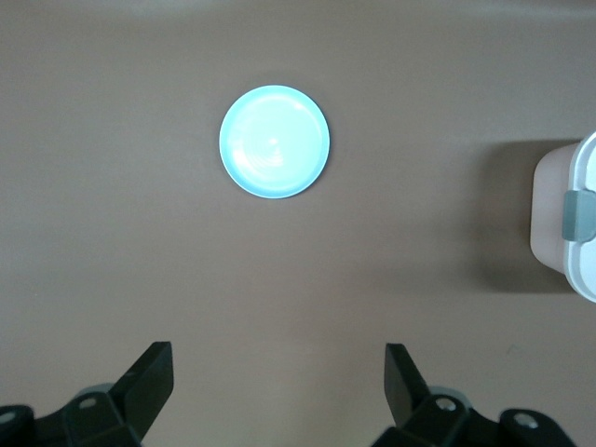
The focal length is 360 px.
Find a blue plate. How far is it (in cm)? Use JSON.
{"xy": [275, 142], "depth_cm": 61.3}
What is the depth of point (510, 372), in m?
0.637
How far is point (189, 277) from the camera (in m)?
0.657
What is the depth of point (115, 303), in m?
0.672
